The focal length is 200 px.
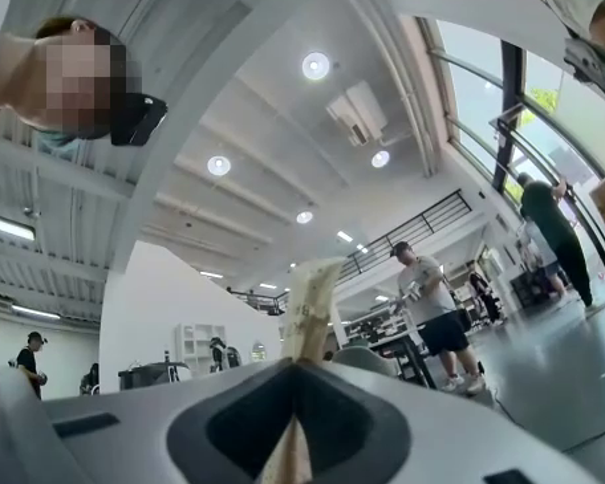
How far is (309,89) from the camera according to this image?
4.212 m

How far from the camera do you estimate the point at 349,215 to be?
7.258 m

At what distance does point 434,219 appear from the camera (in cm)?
530.9

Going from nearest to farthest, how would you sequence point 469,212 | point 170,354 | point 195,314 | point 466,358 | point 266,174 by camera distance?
point 466,358 < point 170,354 < point 195,314 < point 469,212 < point 266,174

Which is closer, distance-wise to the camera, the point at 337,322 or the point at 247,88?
the point at 247,88

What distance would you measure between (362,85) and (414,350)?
502.7cm

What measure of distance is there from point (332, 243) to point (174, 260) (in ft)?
19.403

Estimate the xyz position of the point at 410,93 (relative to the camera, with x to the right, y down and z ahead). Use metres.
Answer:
(2.379, -3.342, 3.653)

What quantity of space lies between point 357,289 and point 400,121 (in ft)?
16.664

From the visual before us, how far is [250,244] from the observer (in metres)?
8.541

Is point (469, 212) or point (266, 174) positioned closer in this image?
point (469, 212)

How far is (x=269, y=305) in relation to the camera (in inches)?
305.69

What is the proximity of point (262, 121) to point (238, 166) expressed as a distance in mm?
1550

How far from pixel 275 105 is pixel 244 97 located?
0.755 metres

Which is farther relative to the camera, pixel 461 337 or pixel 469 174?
pixel 469 174

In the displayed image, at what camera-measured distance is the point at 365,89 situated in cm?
389.6

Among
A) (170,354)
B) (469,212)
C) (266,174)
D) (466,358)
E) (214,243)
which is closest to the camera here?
(466,358)

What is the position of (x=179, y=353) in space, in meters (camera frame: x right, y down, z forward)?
(-2.158, 1.915, 2.842)

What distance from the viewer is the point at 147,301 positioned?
289.2cm

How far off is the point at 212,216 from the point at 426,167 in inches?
286.99

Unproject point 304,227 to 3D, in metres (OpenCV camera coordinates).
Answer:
(0.084, -0.608, 8.280)

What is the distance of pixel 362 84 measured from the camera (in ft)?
12.419

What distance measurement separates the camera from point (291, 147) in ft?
18.561
